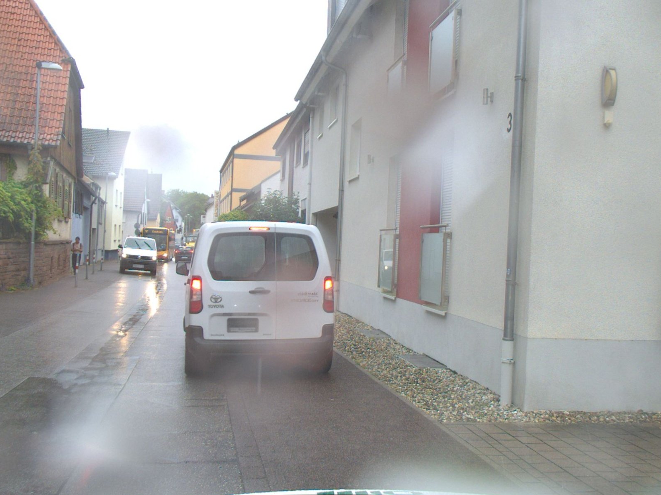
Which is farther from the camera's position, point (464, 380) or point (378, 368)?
point (378, 368)

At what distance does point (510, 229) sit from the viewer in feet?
23.6

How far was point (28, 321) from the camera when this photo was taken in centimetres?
1239

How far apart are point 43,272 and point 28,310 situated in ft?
24.8

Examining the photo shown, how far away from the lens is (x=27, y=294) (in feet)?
58.3

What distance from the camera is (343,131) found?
16765 mm

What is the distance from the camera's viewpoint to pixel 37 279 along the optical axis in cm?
2054

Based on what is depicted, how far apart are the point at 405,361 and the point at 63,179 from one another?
1983 centimetres

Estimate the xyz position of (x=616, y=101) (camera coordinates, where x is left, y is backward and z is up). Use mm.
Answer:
(-2881, -6689, 1407)

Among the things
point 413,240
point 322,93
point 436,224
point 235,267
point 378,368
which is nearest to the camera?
point 235,267

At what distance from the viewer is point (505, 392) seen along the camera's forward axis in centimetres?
713

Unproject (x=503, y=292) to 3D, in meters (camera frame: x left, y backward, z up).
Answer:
(-1.91, -7.33, -0.47)

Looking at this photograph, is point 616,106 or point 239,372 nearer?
point 616,106

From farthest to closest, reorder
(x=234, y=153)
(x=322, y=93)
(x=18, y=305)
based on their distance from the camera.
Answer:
(x=234, y=153), (x=322, y=93), (x=18, y=305)

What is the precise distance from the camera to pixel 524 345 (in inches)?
268

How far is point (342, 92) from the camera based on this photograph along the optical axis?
17.9 m

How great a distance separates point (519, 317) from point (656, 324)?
1.43 m

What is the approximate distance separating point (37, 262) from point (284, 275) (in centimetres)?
1532

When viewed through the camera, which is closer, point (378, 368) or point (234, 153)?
point (378, 368)

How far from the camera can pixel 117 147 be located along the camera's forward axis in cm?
5797

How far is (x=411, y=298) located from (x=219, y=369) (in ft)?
13.8

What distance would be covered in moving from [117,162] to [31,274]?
37.8 meters

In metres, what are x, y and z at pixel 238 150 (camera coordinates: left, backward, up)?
(7.83, -56.55, 7.82)
